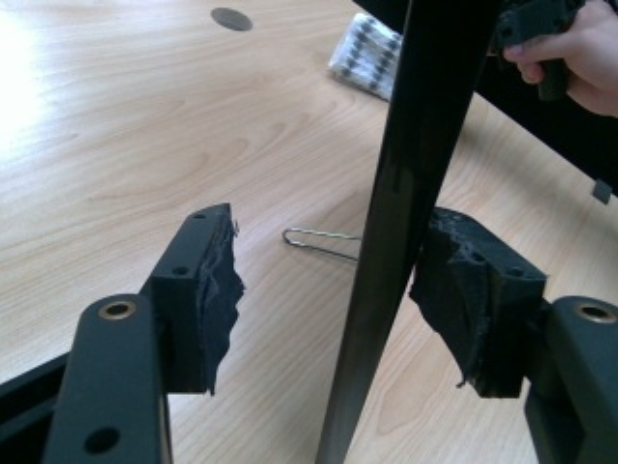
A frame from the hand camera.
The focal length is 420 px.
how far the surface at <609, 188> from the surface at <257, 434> 536 millimeters
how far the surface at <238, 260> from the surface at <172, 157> 100 millimeters
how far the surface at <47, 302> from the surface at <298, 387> 146 millimeters
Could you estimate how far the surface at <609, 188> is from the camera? 539 millimeters
